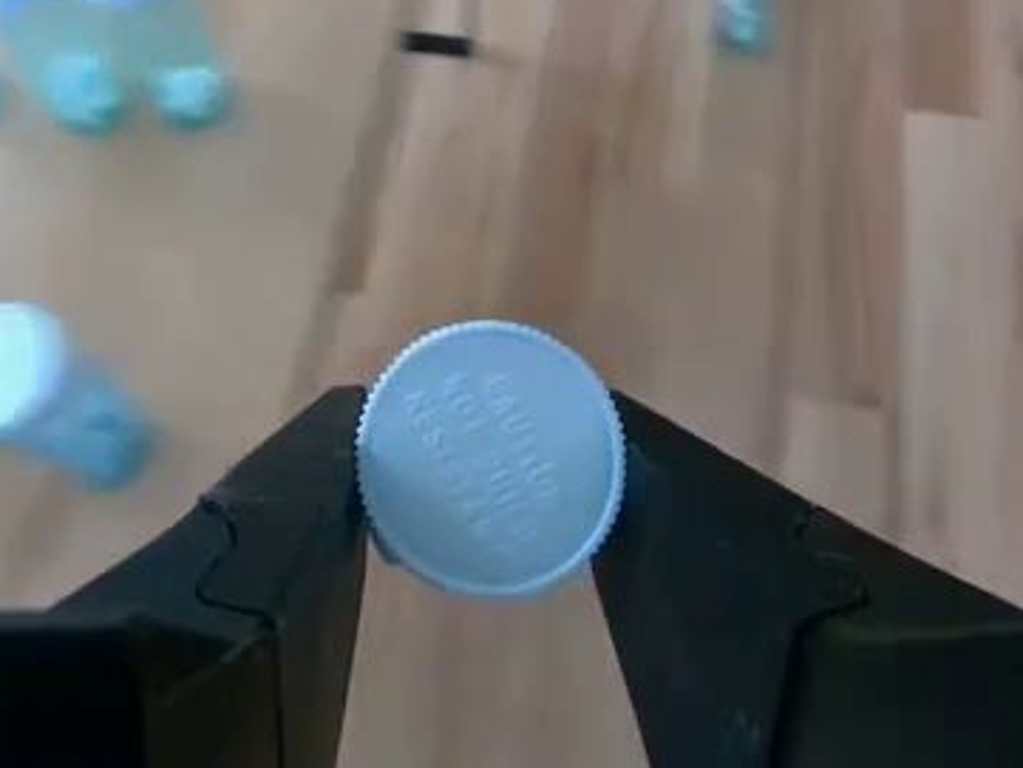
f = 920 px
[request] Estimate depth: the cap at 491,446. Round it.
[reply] 9 cm
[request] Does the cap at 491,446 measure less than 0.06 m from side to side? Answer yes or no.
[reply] Yes
